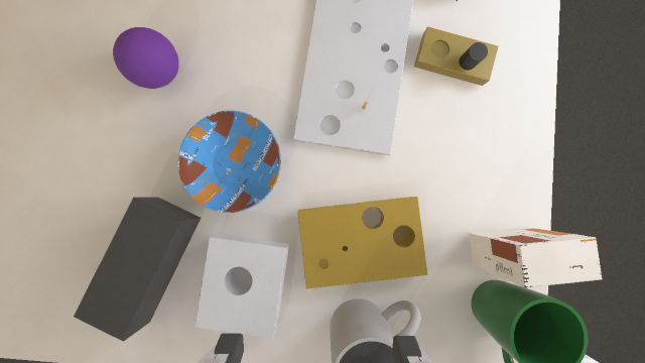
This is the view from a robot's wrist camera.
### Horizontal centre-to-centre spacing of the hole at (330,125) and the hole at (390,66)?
about 0.11 m

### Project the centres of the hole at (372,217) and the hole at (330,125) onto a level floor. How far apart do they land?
about 0.12 m

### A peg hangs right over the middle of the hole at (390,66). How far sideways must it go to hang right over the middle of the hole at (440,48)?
about 0.06 m

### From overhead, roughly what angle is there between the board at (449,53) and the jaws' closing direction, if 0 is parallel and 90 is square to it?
about 15°

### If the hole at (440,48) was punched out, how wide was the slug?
about 0.02 m

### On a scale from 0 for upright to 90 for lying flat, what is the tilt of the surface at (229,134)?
about 59°

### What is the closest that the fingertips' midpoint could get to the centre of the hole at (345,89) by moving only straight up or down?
about 0.19 m

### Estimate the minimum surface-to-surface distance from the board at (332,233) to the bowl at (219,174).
about 0.04 m

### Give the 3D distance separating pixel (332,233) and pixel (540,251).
about 0.21 m

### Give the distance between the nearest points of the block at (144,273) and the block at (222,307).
about 0.03 m

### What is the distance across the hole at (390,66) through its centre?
about 0.02 m

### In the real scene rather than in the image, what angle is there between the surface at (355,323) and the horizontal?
about 90°

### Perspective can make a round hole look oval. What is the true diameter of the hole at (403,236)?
about 0.03 m

